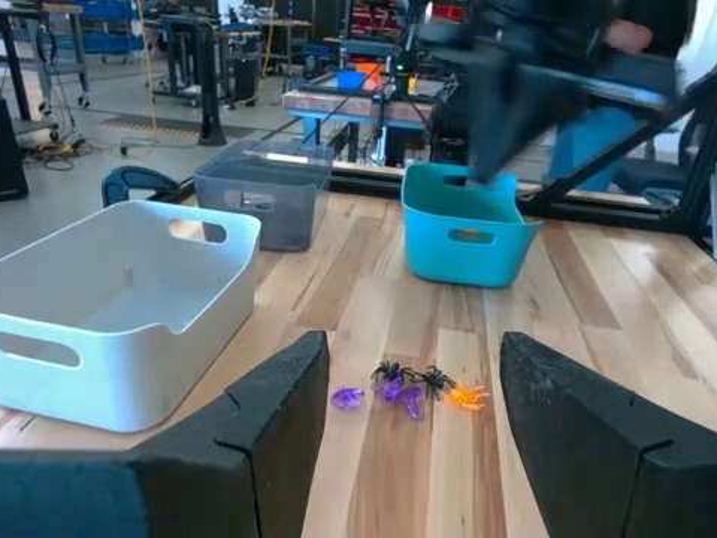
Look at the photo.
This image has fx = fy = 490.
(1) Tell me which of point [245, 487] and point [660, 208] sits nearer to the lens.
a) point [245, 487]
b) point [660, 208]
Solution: a) point [245, 487]
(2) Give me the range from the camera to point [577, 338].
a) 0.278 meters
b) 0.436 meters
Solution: b) 0.436 meters
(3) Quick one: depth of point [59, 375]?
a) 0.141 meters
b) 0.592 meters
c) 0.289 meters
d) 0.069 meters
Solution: c) 0.289 meters
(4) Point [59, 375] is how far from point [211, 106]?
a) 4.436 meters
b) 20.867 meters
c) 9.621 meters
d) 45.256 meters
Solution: a) 4.436 meters
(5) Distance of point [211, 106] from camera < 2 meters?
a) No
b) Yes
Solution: a) No
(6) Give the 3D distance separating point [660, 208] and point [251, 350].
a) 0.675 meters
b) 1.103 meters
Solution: a) 0.675 meters
